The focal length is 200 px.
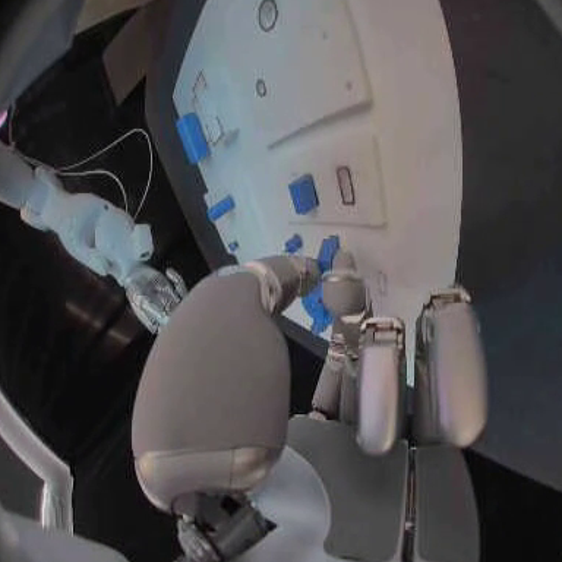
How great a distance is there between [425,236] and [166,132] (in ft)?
1.78

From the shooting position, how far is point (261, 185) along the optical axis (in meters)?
0.22

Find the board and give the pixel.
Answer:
(388, 84)

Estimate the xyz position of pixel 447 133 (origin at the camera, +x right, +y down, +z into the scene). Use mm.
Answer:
(86, -67, 73)

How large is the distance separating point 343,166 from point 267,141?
82mm

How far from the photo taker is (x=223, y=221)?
1.158 ft

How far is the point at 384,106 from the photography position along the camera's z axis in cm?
9.2

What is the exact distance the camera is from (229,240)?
1.224 ft

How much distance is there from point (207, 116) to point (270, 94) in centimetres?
11.2

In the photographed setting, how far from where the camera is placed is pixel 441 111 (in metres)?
0.07

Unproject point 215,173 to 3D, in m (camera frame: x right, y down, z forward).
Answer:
(-0.104, -0.136, 0.293)

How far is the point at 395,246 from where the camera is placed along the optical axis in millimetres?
134

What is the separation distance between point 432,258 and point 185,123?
0.33 meters

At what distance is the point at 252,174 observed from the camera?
224 millimetres

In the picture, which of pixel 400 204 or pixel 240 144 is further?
pixel 240 144

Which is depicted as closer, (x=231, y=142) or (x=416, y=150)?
(x=416, y=150)

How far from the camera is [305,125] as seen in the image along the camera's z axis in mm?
134

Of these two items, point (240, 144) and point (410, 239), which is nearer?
point (410, 239)
